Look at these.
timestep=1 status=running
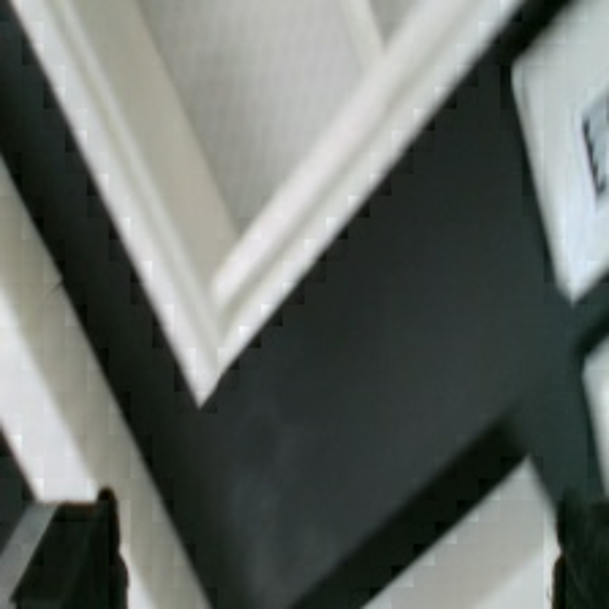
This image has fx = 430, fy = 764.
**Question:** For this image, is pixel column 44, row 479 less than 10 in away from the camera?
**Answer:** Yes.

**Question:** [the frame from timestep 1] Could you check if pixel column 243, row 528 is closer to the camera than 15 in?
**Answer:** Yes.

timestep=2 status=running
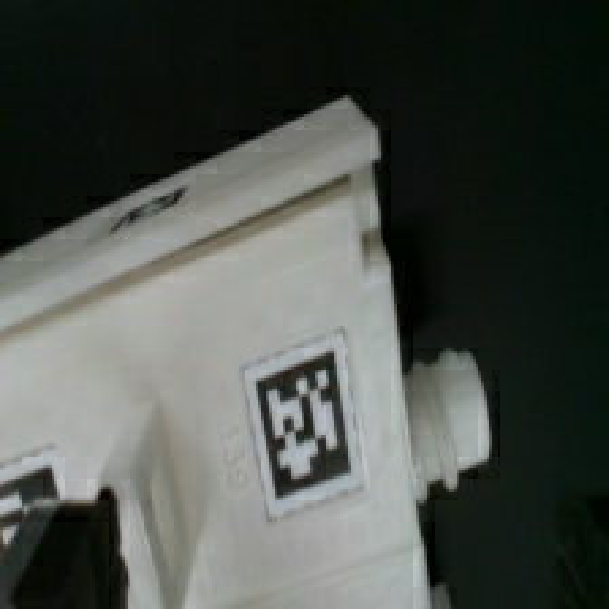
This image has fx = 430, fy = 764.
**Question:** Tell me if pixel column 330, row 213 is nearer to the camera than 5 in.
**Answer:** Yes.

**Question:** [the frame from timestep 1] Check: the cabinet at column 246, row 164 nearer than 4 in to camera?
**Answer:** No.

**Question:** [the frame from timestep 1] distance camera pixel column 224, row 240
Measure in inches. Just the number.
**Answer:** 6.2

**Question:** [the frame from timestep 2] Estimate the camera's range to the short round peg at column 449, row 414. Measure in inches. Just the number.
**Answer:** 5.1

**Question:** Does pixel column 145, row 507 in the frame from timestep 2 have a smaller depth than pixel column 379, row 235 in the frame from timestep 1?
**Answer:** Yes.

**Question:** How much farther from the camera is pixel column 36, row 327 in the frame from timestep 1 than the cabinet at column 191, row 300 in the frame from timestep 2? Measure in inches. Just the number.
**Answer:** 2.4

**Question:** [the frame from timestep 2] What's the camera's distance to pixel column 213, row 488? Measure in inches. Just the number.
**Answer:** 4.3

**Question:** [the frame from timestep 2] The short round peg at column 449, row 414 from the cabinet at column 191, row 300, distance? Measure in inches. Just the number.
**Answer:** 3.1

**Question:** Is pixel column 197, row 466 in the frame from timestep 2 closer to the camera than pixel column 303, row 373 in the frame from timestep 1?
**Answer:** Yes.

